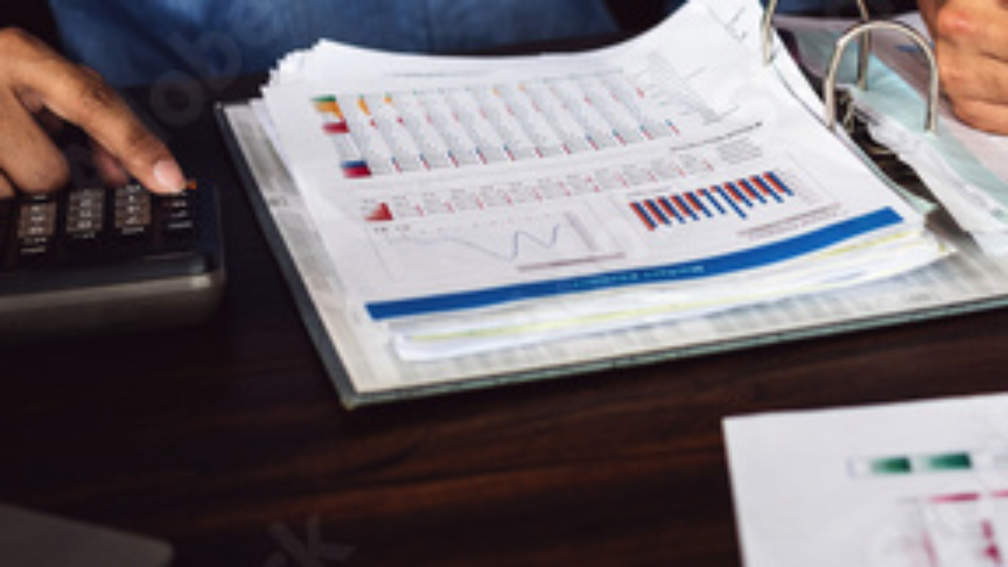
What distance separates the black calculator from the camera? 80.8 centimeters from the camera.
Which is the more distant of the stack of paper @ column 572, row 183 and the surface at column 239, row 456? Farther: the stack of paper @ column 572, row 183
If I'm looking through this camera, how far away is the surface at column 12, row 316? Close to 79.5 centimeters.
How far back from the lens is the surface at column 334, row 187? Around 87.2 centimeters.
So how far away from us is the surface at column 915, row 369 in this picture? The camera is 77.5 centimeters from the surface at column 915, row 369.
